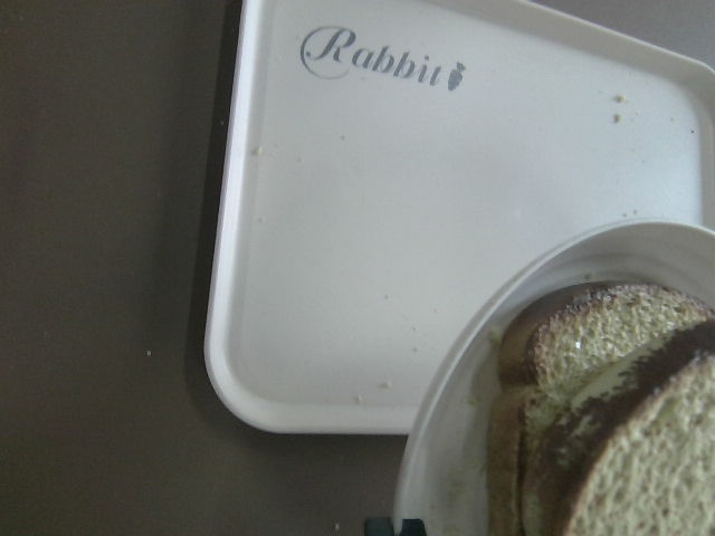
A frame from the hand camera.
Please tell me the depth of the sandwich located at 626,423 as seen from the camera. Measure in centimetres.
12.2 centimeters

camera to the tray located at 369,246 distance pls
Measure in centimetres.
24.6 centimeters

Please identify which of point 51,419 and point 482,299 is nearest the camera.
point 51,419

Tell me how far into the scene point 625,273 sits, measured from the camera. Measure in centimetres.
18.7 centimeters

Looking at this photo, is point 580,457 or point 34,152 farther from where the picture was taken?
point 34,152

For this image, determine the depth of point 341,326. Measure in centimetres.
23.7 centimeters

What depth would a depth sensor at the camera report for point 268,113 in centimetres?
23.8 centimeters

